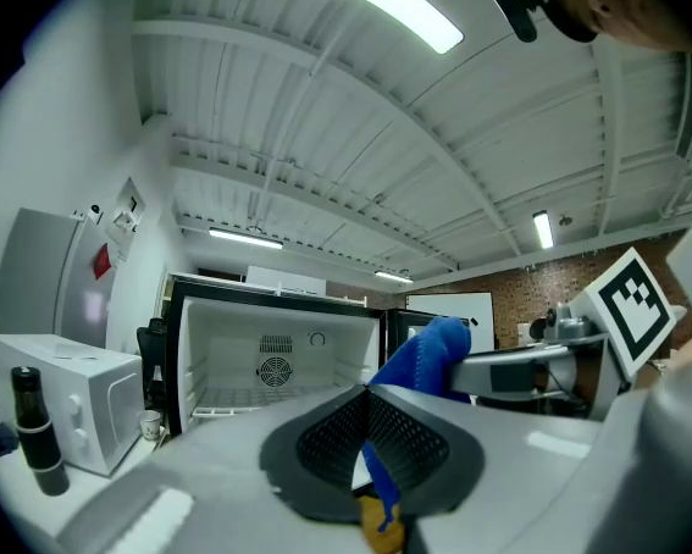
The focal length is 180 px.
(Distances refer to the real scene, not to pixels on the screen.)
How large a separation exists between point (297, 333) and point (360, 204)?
2410mm

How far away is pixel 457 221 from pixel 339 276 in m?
2.834

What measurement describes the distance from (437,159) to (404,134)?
0.462 m

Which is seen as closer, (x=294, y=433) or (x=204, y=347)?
(x=294, y=433)

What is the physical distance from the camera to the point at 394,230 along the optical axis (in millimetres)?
3109

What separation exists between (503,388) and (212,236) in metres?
4.452

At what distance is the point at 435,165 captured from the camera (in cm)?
173.6

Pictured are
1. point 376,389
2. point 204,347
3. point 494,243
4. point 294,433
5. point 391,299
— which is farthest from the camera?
point 391,299

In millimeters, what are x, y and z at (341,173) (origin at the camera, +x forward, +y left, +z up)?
(2069, 72, 1231)

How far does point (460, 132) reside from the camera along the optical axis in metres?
1.306

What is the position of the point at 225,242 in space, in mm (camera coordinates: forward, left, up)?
(3489, 2496, 745)

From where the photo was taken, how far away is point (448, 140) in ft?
4.675

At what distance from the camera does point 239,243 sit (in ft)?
11.845

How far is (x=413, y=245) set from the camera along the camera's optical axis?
10.838 ft

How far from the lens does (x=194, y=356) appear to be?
27.3cm

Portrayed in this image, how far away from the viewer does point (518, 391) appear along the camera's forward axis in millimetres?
78

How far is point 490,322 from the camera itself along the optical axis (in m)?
1.830

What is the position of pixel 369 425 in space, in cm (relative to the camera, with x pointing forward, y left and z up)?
(8.9, -1.2, -8.8)

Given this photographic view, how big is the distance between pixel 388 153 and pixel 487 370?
2.134 meters

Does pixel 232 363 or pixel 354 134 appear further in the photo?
pixel 354 134

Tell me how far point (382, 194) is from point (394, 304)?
10.681 ft

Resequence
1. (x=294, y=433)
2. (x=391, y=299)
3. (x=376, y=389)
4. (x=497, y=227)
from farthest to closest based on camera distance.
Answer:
(x=391, y=299), (x=497, y=227), (x=376, y=389), (x=294, y=433)

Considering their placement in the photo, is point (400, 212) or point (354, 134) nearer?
point (354, 134)
